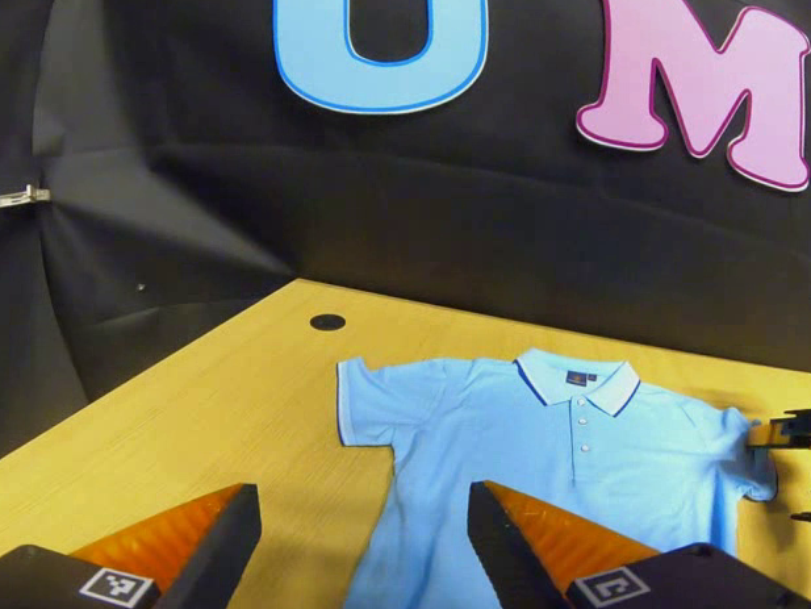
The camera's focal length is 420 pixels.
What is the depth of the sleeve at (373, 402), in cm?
47.5
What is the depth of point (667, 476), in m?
0.299
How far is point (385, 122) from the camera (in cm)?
49.6
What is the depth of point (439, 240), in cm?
58.2
